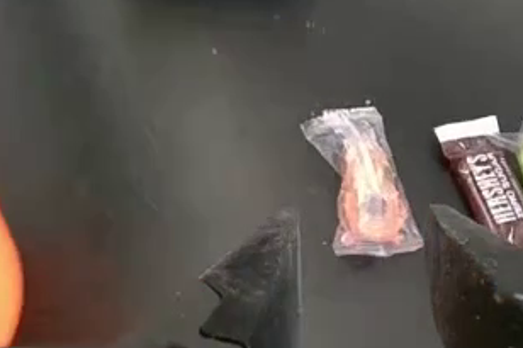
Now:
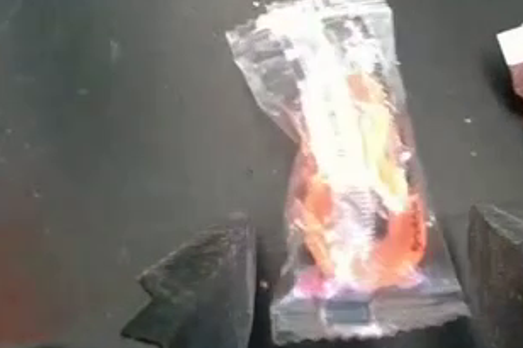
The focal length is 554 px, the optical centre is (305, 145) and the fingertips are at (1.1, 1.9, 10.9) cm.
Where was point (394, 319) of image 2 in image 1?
[392, 249]
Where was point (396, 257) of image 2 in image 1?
[391, 226]
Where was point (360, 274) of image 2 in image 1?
[373, 232]
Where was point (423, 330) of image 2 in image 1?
[406, 253]
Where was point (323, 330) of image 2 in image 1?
[358, 251]
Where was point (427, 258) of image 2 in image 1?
[406, 227]
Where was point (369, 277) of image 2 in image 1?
[378, 233]
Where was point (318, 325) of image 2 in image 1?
[355, 250]
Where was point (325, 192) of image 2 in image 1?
[355, 197]
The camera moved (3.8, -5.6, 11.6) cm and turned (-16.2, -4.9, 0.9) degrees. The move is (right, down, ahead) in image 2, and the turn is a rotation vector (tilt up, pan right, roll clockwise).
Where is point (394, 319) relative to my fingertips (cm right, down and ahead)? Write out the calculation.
In image 1: (392, 249)
Lens distortion: small
Corrected for the turn = (392, 249) rotated by (16.2, 4.9, -0.9) degrees = (441, 90)
Disparity in y = 90 - 319 = -229 px
Pixels from centre = 90 - 145 = -55 px
Depth = (focal length · move down - pixels from centre · move ahead) / disparity = (554 · (-5.6) - (-55) · 11.6) / (-229) = (-3102.4 - (-638)) / (-229) = -2464.4 / (-229) = 10.8 cm
Right of the camera = (x - centre x) · depth / focal length = (394 - 305) · 10.8 / 554 = 1.7 cm
Down from the camera = (y - centre y) · depth / focal length = (319 - 145) · 10.8 / 554 = 3.4 cm
Offset = (right, down, depth) - fingertips = (1.7, 3.4, 10.8) - (1.1, 1.9, 10.9) = (0.6, 1.5, -0.1) cm
If I closed now, would that point be between the fingertips? maybe
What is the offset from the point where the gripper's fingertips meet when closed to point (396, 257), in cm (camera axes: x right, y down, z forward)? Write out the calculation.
In image 1: (391, 226)
Lens distortion: small
Corrected for the turn = (391, 226) rotated by (16.2, 4.9, -0.9) degrees = (441, 66)
Disparity in y = 66 - 257 = -191 px
Pixels from centre = 66 - 145 = -79 px
Depth = (focal length · move down - pixels from centre · move ahead) / disparity = (554 · (-5.6) - (-79) · 11.6) / (-191) = (-3102.4 - (-916.4)) / (-191) = -2186 / (-191) = 11.4 cm
Right of the camera = (x - centre x) · depth / focal length = (396 - 305) · 11.4 / 554 = 1.9 cm
Down from the camera = (y - centre y) · depth / focal length = (257 - 145) · 11.4 / 554 = 2.3 cm
Offset = (right, down, depth) - fingertips = (1.9, 2.3, 11.4) - (1.1, 1.9, 10.9) = (0.8, 0.4, 0.5) cm
If I closed now, would that point be between the fingertips? yes
